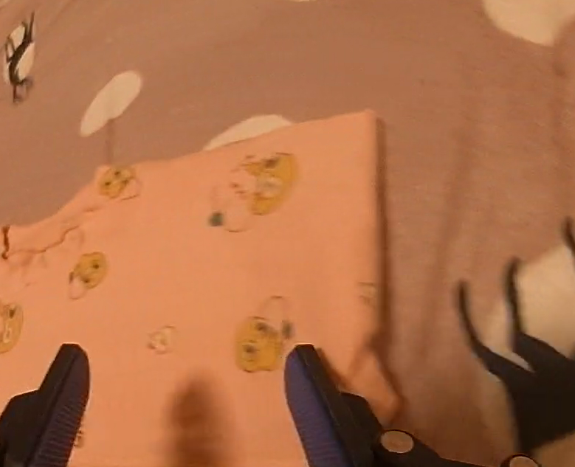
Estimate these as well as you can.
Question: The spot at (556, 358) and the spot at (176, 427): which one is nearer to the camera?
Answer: spot at (556, 358)

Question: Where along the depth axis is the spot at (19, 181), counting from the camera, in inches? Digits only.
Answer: 13.5

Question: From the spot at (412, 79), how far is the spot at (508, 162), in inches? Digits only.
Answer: 2.9

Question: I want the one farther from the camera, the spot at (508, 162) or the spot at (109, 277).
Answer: spot at (109, 277)

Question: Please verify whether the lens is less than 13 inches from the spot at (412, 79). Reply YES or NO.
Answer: YES

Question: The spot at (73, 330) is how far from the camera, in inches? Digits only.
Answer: 7.6

